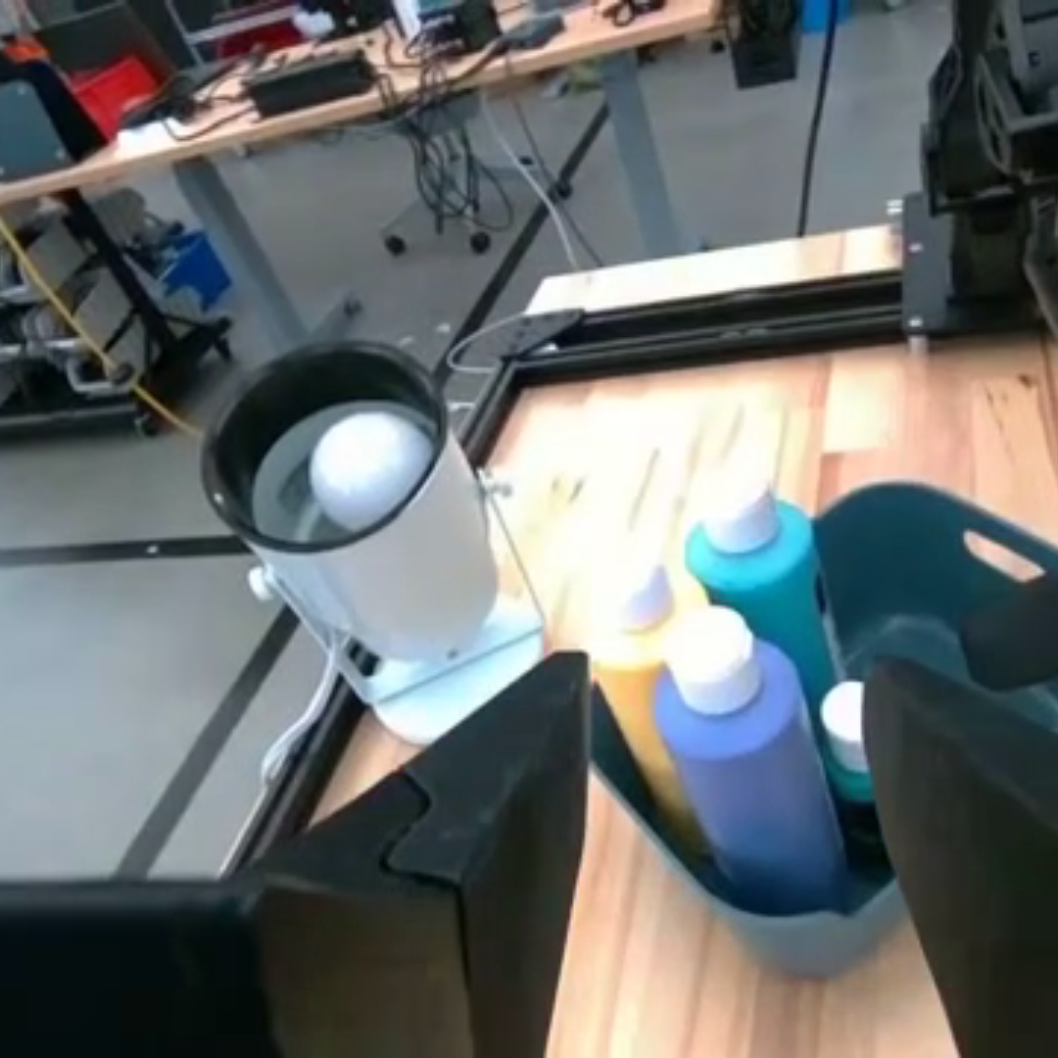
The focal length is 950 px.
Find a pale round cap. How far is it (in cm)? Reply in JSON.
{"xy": [836, 715], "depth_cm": 34.3}
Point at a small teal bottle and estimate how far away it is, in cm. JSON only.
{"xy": [750, 559], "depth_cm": 32.7}
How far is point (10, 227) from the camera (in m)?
2.407
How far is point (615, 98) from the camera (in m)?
2.367
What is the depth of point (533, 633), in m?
0.544
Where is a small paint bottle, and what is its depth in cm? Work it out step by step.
Location: (733, 706)
Opposite edges: (683, 781), (813, 746)
Apparent span = √((813 − 683)² + (781 − 746)²) = 135 px
True span ≈ 4.3 cm
Depth = focal length × true span ÷ apparent span = 950 × 4.3 ÷ 135 = 30.3 cm
